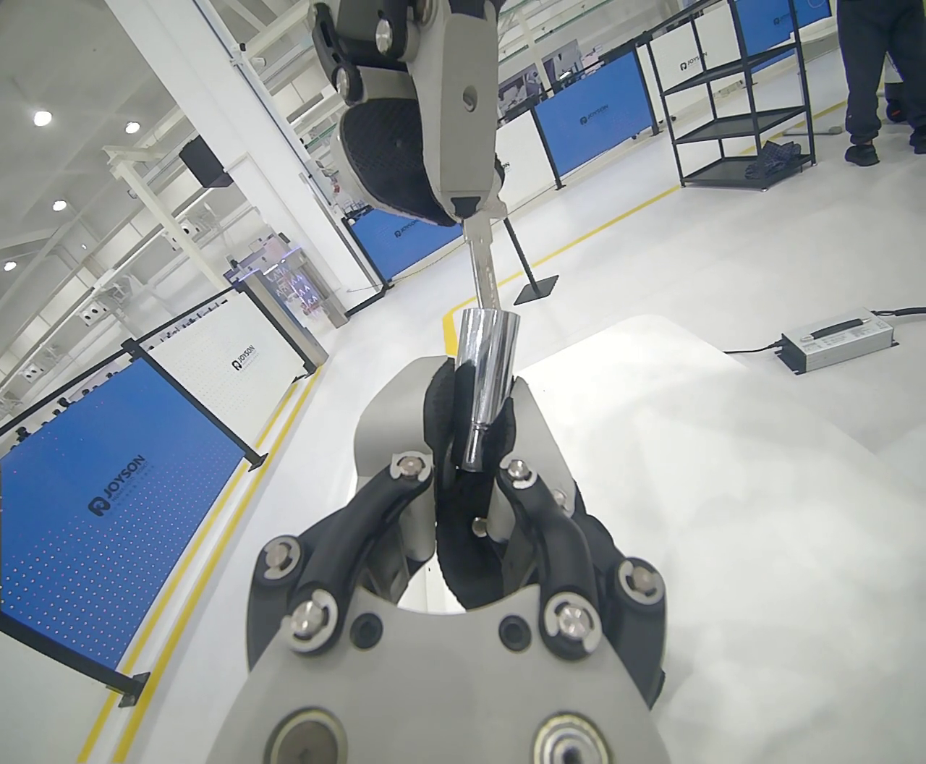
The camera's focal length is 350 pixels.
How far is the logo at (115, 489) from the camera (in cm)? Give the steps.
Physical span ≈ 37.4 cm
Opposite edges: (92, 513), (145, 459)
Span in the image = √((145 − 92)² + (513 − 459)²) = 76 px
Depth = focal length × physical span ÷ span in the image = 350 × 37.4 ÷ 76 = 172.2 cm
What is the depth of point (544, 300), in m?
2.35
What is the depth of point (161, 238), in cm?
494.9
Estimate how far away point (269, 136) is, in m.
3.98
